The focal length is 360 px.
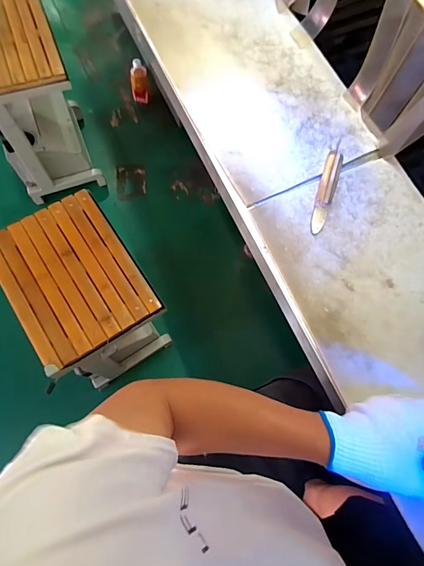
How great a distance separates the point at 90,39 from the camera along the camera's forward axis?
6.022 ft

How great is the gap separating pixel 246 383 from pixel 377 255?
2.560 ft

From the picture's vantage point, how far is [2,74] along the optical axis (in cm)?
100.5

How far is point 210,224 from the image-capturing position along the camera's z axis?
4.557 ft

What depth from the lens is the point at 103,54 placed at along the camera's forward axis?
1756mm

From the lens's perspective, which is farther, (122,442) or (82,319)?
(82,319)

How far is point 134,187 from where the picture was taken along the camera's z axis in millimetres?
1504

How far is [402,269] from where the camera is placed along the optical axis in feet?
1.929

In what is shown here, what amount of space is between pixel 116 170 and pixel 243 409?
133.3cm

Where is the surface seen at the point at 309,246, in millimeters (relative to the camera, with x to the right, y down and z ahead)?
(163, -60, 597)

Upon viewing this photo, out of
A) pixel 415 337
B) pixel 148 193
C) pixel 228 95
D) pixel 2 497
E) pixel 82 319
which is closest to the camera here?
pixel 2 497

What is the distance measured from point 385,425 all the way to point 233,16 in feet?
2.675

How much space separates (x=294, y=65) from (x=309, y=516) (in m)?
0.811

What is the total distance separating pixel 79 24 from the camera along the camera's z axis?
6.193 ft

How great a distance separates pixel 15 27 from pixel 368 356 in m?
1.303

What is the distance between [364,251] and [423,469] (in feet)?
1.097

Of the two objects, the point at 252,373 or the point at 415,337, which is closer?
the point at 415,337

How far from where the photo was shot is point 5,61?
102.0 cm

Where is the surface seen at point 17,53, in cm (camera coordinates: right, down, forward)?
(-55.8, -65.7, 103.0)

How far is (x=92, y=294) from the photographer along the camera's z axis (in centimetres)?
81.9

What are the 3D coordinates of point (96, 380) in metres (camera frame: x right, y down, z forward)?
(-0.368, 0.313, 1.132)

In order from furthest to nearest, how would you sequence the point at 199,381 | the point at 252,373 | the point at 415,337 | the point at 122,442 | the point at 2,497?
the point at 252,373, the point at 415,337, the point at 199,381, the point at 122,442, the point at 2,497

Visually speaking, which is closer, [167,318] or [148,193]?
[167,318]
